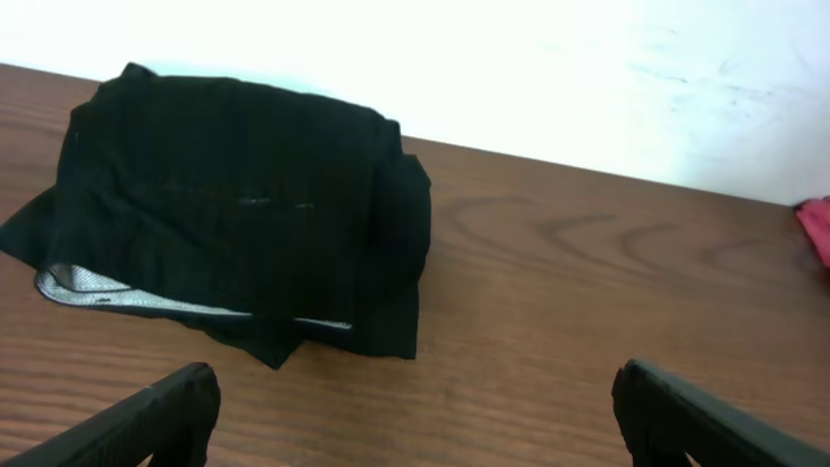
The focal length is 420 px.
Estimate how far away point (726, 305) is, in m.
0.456
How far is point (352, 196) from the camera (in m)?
0.372
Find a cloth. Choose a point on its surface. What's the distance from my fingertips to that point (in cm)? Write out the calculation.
Where the fingertips would meet: pixel (415, 383), depth ≈ 9.5 cm
Cloth: pixel (228, 219), depth ≈ 34.7 cm
Forward = object depth - fingertip depth = 34.7 - 9.5 = 25.2 cm
Right of the fingertips ≈ -15.6 cm
Down from the fingertips ≈ -4.6 cm
Total distance = √(forward² + right² + down²) = √(25.2² + (-15.6)² + (-4.6)²) = 30.0 cm
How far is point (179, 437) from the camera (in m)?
0.081
